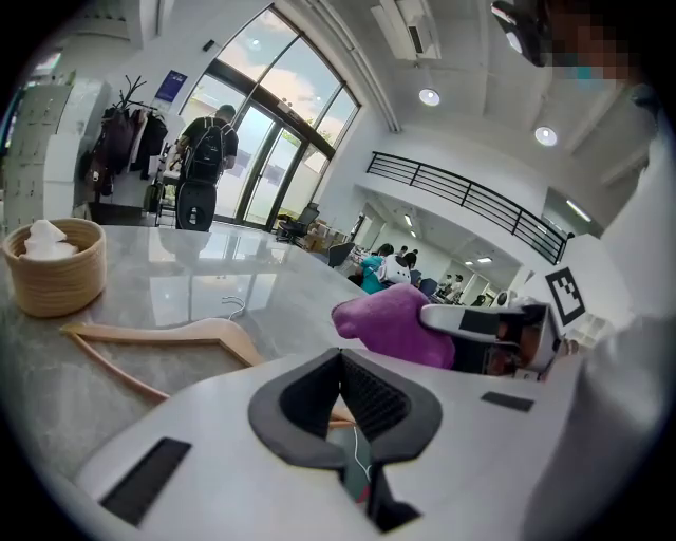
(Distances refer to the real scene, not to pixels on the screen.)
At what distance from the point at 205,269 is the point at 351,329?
0.39 metres

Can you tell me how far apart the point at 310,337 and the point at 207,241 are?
0.48 m

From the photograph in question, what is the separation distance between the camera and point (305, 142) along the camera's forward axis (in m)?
3.24

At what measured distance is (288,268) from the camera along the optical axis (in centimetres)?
58.3

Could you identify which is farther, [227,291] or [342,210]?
[342,210]

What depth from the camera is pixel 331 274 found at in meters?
0.76

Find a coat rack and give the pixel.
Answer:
(128, 116)

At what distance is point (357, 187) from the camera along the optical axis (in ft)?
16.50

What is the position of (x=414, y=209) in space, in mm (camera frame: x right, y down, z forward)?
(2521, -2004, 4749)

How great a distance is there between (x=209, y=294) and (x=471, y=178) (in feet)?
18.39

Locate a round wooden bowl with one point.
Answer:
(59, 284)

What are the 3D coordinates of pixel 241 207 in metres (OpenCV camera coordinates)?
(-2.097, -1.384, 3.055)

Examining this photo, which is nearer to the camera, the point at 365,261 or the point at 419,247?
the point at 365,261

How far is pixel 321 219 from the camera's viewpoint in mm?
4639

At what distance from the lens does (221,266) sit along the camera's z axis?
0.38 meters

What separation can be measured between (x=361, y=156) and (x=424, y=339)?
224.34 inches

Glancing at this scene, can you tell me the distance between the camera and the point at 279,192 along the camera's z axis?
11.586 ft

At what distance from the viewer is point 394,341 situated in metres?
0.14

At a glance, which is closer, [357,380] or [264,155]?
[357,380]
